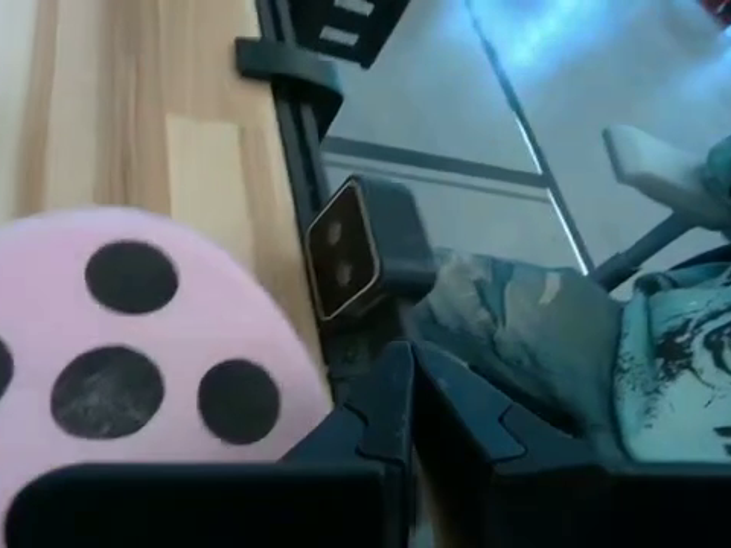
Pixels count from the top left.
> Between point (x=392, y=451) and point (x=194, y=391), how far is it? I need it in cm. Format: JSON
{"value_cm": 5}
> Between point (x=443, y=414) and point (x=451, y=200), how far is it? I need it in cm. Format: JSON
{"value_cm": 160}
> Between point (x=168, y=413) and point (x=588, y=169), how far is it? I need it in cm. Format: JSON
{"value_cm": 231}
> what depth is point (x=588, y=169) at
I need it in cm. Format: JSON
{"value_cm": 212}
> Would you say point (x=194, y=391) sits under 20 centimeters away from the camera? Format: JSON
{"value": true}
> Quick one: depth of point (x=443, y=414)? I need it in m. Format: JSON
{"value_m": 0.08}
